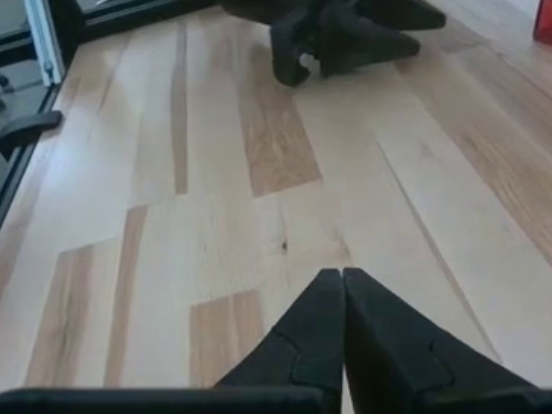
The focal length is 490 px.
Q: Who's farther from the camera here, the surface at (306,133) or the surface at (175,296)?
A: surface at (306,133)
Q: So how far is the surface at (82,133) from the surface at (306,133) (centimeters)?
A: 21.4
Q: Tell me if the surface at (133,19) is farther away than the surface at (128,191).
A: yes
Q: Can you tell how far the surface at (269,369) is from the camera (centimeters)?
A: 6.3
